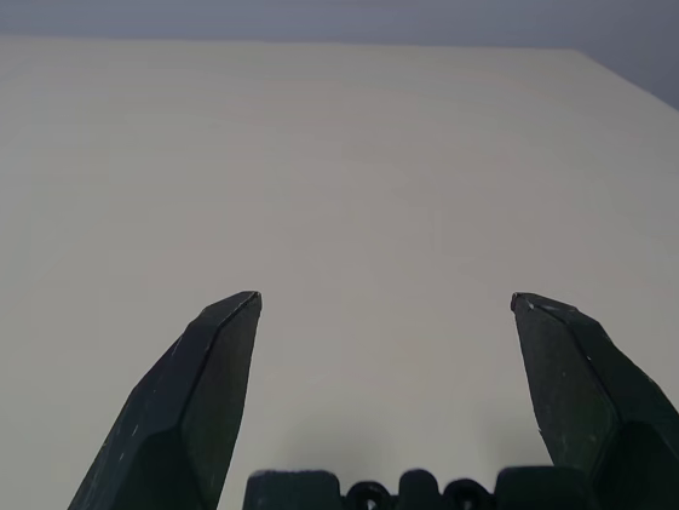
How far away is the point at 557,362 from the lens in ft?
0.338

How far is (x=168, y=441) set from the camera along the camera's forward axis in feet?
0.248

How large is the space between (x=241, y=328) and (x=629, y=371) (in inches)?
3.13

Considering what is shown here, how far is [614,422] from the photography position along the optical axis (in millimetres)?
78

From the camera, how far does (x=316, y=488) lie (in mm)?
65

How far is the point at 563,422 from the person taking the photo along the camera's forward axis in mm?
98

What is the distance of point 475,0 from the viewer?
2.662ft

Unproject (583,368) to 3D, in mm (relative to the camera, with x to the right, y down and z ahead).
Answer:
(47, 22, 91)

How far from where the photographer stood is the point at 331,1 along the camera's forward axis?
81.1 cm

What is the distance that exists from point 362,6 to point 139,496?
34.38 inches

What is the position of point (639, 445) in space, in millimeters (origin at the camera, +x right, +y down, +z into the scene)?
(48, 30, 76)

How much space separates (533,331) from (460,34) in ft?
2.764

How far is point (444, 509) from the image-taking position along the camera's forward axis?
0.061 meters

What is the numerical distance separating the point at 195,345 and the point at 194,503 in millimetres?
28

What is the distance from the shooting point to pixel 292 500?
0.063 metres

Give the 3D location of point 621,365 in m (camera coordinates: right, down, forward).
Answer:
(0.053, 0.021, 0.090)

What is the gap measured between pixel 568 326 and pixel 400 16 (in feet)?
2.743
